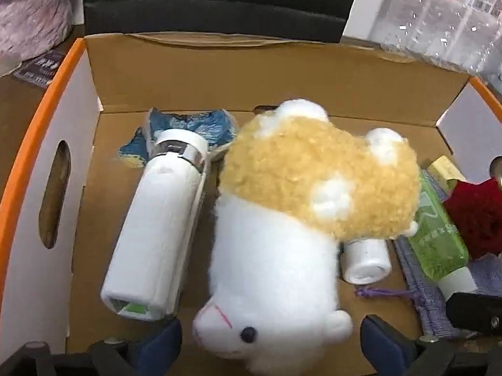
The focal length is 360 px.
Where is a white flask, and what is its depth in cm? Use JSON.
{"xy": [154, 224], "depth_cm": 14.6}
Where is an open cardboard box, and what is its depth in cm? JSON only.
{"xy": [33, 200], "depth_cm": 14.1}
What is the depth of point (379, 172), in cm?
14.8
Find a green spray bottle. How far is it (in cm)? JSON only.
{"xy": [438, 234], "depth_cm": 20.5}
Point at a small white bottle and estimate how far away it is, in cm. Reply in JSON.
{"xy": [366, 261], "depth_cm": 18.6}
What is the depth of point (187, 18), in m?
0.28
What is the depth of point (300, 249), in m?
0.14
